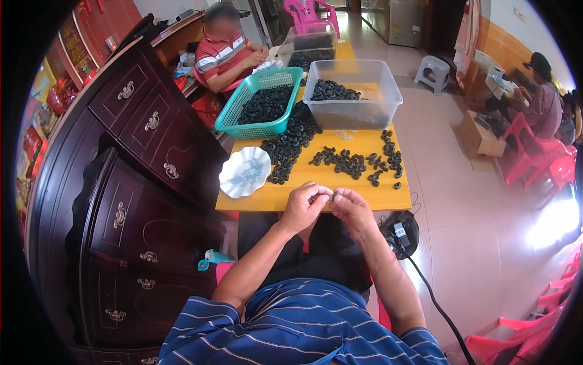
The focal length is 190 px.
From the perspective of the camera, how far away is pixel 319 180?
54.1 centimetres

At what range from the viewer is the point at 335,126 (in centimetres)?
59.2

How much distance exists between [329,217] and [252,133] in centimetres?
39.0

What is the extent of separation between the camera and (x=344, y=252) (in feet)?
1.638

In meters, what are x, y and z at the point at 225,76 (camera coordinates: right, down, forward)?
(-0.447, -0.607, 0.868)

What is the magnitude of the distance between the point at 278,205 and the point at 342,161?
0.227 meters

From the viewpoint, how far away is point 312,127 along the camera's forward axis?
61.8cm

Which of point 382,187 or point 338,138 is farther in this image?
point 338,138

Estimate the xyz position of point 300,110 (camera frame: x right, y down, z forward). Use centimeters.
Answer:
(-1.3, -26.3, 64.3)

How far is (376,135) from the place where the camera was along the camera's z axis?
1.880 ft

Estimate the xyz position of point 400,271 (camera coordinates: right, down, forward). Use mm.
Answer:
(207, 189, 334)

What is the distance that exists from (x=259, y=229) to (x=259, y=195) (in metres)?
0.122

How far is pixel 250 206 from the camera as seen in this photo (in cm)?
54.0

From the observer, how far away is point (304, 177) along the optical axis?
21.85 inches

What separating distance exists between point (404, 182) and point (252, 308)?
1.821 feet

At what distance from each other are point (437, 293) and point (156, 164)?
164.7cm

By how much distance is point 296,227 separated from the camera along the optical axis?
0.387m

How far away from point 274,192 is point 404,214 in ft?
2.319

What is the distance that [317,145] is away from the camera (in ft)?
1.957

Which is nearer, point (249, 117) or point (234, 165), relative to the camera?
point (234, 165)

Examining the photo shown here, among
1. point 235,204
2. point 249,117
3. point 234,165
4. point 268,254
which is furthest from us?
point 249,117

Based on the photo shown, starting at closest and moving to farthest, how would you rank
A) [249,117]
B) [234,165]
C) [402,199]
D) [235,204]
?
[402,199]
[235,204]
[234,165]
[249,117]

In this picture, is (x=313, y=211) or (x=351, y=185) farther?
(x=351, y=185)
